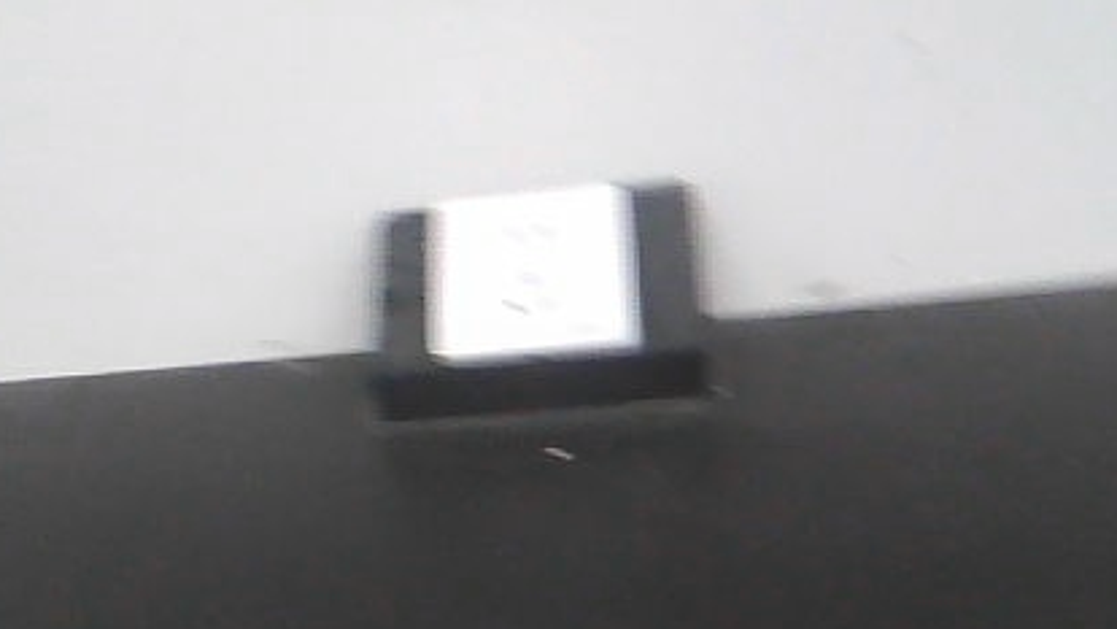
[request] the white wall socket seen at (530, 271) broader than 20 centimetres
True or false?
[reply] false
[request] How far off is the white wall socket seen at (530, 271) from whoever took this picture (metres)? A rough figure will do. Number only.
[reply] 0.59
